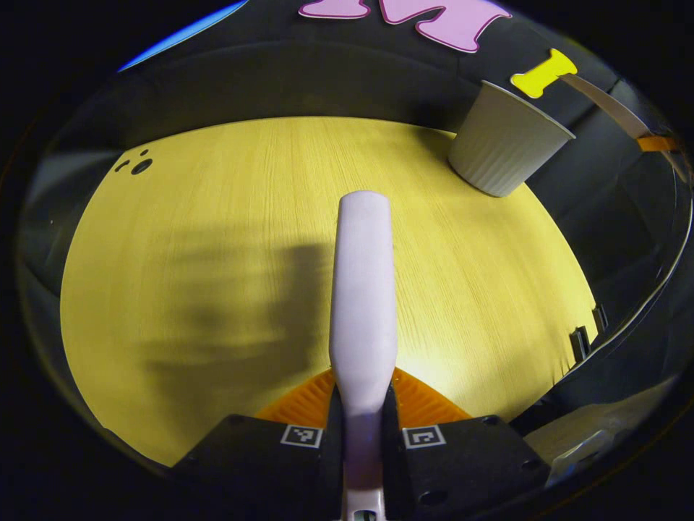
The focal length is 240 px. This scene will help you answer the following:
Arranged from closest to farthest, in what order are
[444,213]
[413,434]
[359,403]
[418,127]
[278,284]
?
1. [413,434]
2. [359,403]
3. [278,284]
4. [444,213]
5. [418,127]

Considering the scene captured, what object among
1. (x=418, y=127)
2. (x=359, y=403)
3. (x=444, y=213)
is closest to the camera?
(x=359, y=403)

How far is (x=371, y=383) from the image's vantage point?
9.5 centimetres

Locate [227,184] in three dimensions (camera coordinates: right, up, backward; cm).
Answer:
(-17.1, 12.3, -28.1)

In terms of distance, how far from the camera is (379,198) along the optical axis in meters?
0.140

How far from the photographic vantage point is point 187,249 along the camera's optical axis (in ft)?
0.754

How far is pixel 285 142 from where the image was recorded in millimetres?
339

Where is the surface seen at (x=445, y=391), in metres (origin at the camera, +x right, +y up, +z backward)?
(0.107, -0.165, -0.202)

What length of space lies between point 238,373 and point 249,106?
18.79 inches

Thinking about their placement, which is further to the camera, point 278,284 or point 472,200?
point 472,200

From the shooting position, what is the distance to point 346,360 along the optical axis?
0.100 m

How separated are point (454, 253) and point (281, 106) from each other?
0.430 metres

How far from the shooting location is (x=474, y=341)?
235 millimetres

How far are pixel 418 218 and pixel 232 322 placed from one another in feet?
0.908

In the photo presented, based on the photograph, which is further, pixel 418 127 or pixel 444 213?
pixel 418 127

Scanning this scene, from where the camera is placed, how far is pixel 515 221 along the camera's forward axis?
35.5cm

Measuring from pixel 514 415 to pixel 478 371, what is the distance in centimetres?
12.2

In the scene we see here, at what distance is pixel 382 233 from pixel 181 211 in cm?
28.0

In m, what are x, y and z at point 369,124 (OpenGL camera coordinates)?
(0.043, 0.332, -0.415)

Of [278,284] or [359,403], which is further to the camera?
[278,284]

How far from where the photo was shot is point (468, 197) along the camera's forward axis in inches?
13.99

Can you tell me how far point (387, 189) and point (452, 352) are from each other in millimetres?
268

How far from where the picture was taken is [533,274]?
0.303m
